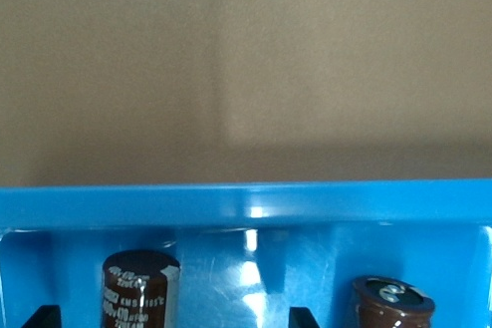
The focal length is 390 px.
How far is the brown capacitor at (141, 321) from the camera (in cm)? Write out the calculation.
True span ≈ 2.7 cm
Edges: (102, 319), (175, 323)
Span in pixels = √((175 - 102)² + (323 - 319)²) = 73 px
Distance from the camera = focal length · true span / span in pixels = 390 · 2.7 / 73 = 14.4 cm
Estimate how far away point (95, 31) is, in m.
0.147
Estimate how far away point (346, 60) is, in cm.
14.9
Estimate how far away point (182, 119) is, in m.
0.154
